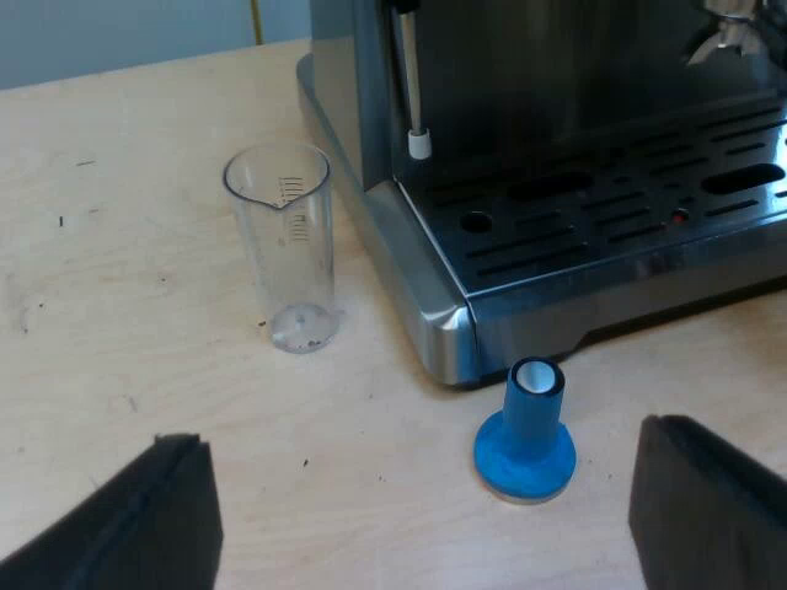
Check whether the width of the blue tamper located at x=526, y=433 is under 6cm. yep
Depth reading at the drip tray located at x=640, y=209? 43.3cm
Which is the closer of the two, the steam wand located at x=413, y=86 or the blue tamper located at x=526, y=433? the blue tamper
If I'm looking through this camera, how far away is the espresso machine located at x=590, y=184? 45.7cm
